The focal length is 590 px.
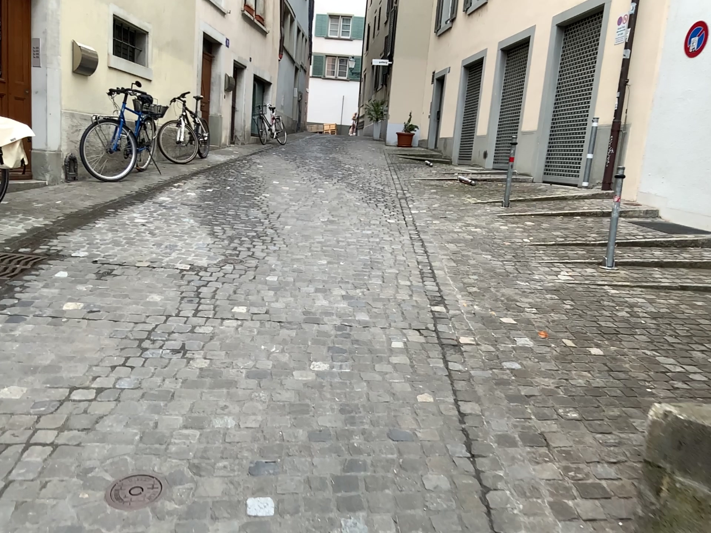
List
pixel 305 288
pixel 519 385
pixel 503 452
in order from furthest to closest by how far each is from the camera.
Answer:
pixel 305 288, pixel 519 385, pixel 503 452

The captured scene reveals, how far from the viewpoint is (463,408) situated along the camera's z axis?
255cm

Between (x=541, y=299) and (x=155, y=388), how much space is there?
2662 millimetres

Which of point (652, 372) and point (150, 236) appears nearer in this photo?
point (652, 372)

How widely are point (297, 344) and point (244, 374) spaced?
1.39 feet

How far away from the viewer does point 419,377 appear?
9.18ft

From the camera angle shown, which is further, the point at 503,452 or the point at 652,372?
the point at 652,372

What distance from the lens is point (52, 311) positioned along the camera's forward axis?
10.6ft

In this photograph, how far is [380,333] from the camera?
3275 millimetres

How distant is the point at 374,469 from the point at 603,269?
142 inches

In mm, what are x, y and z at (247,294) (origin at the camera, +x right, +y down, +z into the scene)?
(-642, 172, 3703)

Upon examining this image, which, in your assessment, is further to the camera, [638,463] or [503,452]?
[503,452]

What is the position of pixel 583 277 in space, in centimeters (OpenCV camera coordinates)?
(185, 9, 468)

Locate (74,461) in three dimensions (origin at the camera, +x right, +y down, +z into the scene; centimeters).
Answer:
(-95, 67, 204)

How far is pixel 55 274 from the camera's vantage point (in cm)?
378

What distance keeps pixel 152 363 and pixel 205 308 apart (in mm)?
727

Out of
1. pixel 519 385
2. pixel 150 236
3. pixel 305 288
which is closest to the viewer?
pixel 519 385

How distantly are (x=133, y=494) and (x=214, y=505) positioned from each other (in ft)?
0.88

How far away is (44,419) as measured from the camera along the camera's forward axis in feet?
7.43

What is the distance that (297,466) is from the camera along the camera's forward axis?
2.09 m

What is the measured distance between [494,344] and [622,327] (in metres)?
0.99

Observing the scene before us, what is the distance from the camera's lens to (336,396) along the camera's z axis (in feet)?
8.43

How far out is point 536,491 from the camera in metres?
2.04
